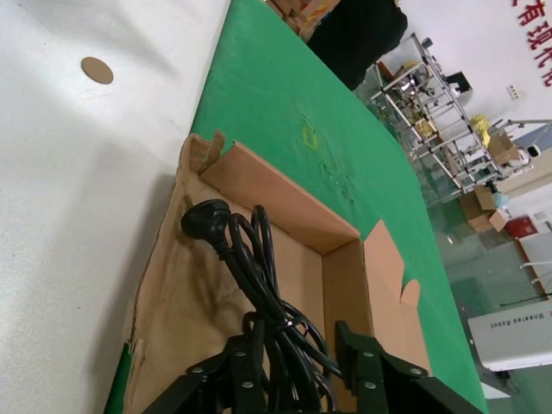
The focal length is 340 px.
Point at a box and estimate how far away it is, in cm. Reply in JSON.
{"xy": [484, 216], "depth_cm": 469.2}
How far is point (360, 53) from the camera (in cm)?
195.6
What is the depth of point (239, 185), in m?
0.297
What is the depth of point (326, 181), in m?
0.479
